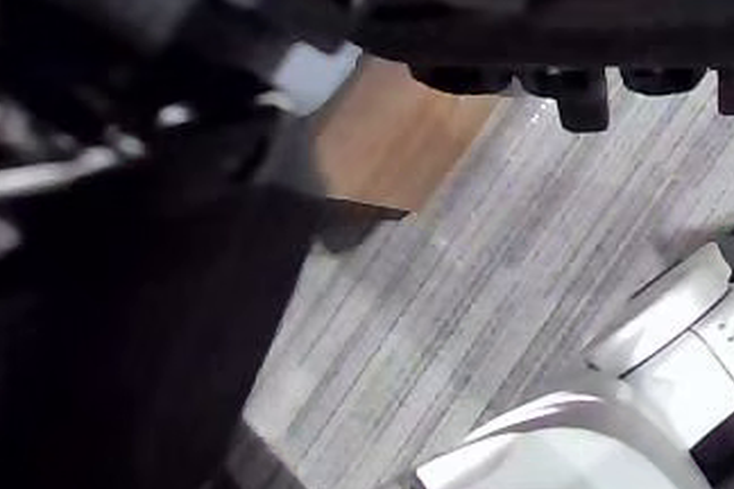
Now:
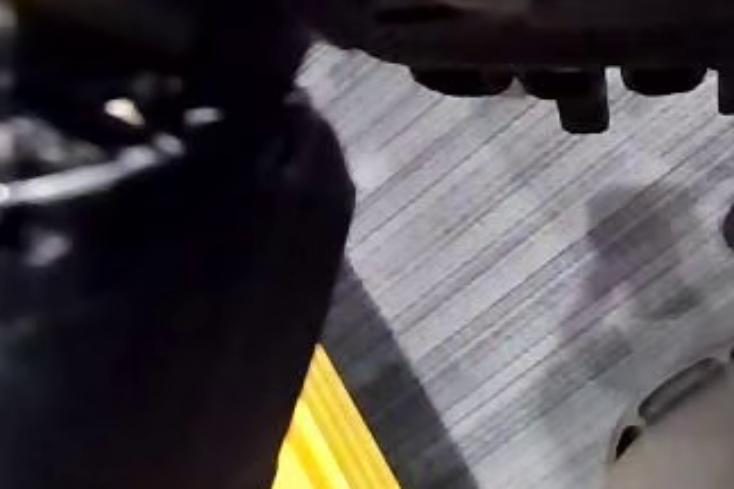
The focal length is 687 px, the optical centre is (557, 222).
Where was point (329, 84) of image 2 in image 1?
hidden
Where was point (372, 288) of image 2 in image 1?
out of view
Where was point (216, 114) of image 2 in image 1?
on the gripper
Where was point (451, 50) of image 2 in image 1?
on the gripper
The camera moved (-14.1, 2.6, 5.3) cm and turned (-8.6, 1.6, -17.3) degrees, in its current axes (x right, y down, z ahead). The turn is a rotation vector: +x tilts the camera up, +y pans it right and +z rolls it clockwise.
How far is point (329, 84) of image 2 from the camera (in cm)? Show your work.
Match in image 1: hidden, so can't triangulate
Depth: about 73.8 cm
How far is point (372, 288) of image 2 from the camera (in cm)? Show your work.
Match in image 1: out of view, so can't triangulate
Depth: about 71.7 cm
